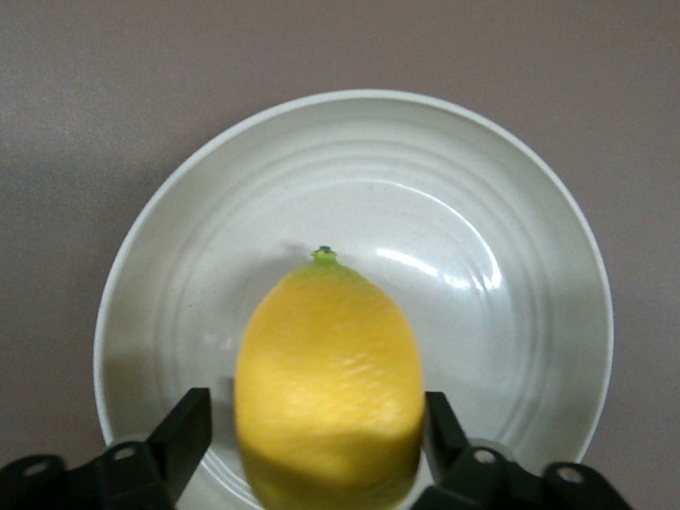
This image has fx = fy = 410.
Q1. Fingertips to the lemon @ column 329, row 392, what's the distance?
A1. around 60 mm

